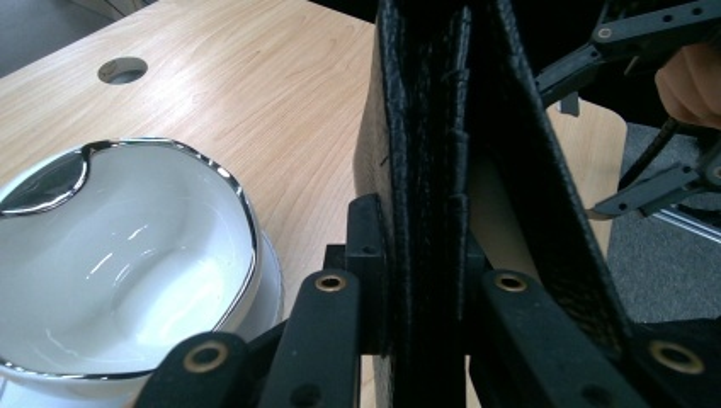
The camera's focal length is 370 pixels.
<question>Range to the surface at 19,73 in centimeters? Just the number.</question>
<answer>38.3</answer>
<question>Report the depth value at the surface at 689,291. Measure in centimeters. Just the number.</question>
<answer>98.8</answer>
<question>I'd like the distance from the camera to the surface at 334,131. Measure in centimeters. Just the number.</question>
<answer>36.9</answer>
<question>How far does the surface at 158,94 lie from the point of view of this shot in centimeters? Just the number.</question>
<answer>38.1</answer>
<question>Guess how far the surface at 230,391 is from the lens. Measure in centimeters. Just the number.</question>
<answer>5.3</answer>
